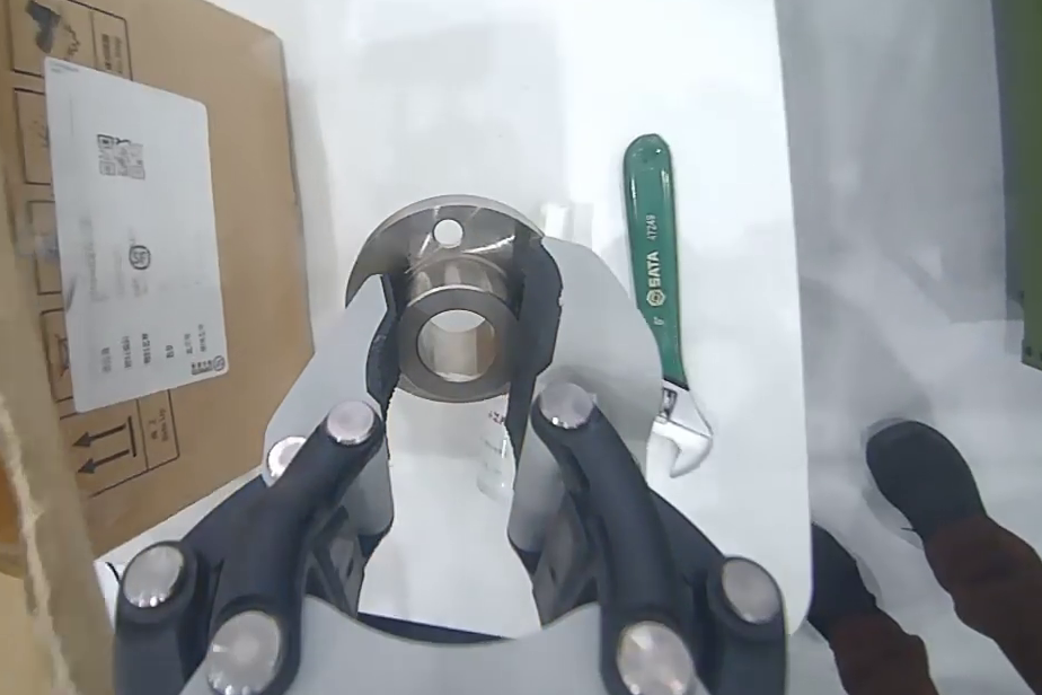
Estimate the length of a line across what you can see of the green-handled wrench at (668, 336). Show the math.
Actual size ≈ 15.2 cm
Endpoints: (639, 137), (689, 470)
Size in pixels = sqrt((689 - 639)^2 + (470 - 137)^2) = 337 px
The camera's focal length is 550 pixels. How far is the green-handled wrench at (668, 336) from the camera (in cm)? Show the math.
Distance from the camera = focal length * actual size / size in pixels = 550 * 15.2 / 337 = 24.8 cm
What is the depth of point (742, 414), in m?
0.240
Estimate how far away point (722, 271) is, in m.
0.237
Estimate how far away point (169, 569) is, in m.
0.069
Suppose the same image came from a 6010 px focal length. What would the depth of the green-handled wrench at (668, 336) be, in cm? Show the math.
Distance from the camera = focal length * actual size / size in pixels = 6010 * 15.2 / 337 = 271.1 cm
